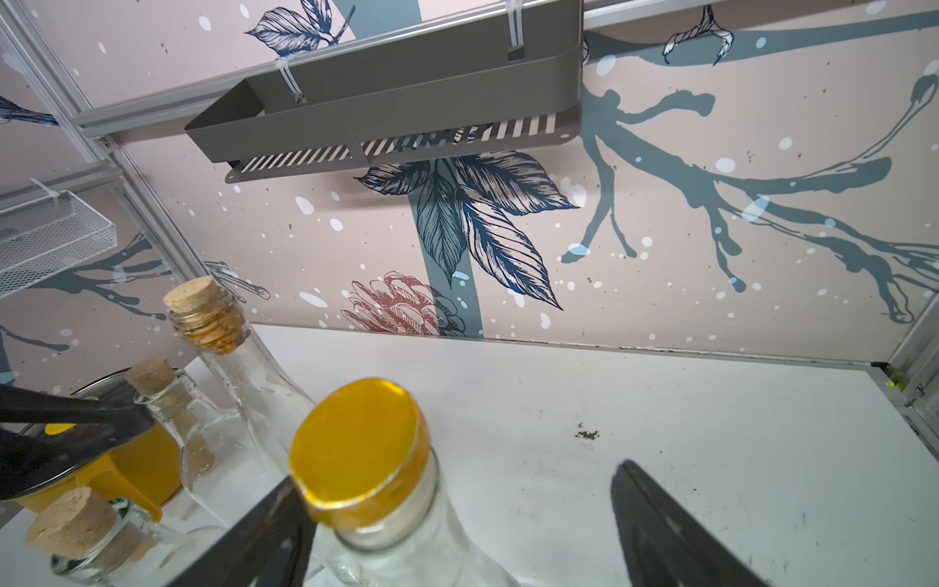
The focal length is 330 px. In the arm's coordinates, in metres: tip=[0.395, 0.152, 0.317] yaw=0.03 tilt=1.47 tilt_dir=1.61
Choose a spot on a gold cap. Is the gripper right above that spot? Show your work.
Gold cap: pixel (359, 447)
Spot straight below the gripper: below the picture
Gap right in the picture ≈ -0.018 m
Gap up in the picture ≈ -0.010 m (measured in the arm's xy plane; from this camera angle, the point appears above the landing spot)
Picture right, in the arm's axes = (cos(yaw), sin(yaw)) = (cos(0.03), sin(0.03)) = (1.000, 0.030)
Picture up, in the arm's axes = (-sin(yaw), cos(yaw)) = (-0.030, 1.000)
Move = gap right × picture right + gap up × picture up = -0.018 × (1.000, 0.030) + (-0.010) × (-0.030, 1.000) = (-0.018, -0.011) m
Target = tip + move = (0.395, 0.152) + (-0.018, -0.011) = (0.377, 0.141) m
Distance to move = √((-0.018)² + (-0.011)²) = 0.021 m
Lined up (within 0.02 m)? 0.021 ≥ 0.02, so no
